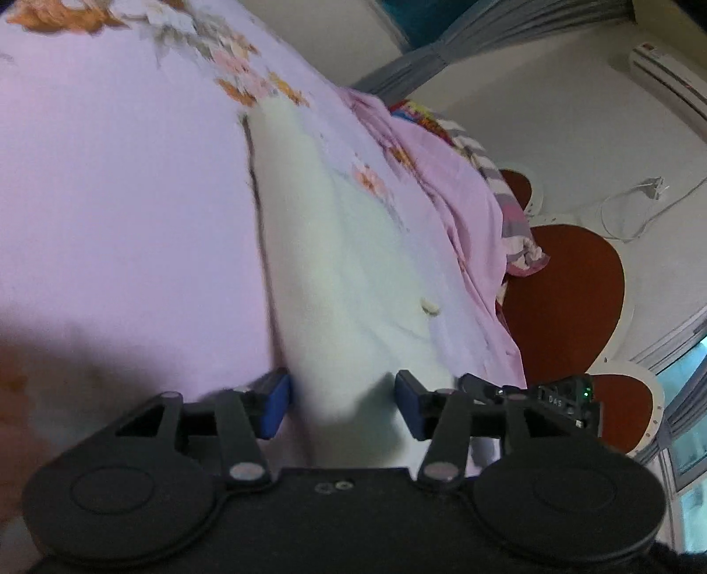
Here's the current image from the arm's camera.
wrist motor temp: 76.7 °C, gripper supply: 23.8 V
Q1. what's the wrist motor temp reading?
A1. The wrist motor temp is 76.7 °C.

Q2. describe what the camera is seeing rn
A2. A gripper is positioned over a pale cloth lying on a floral bedsheet, with a headboard, curtains and a white wall unit in the background.

Q3. How far into the scene is the bunched pink quilt near (455,186), counting from the camera? Round it.
A3. Roughly 80 cm.

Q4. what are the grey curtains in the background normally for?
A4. They're used to cover a window and block light.

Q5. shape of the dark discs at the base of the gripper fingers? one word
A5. Round

Q6. How far back from the lens is the point at (115,193)? Round it.
A6. Roughly 9 cm.

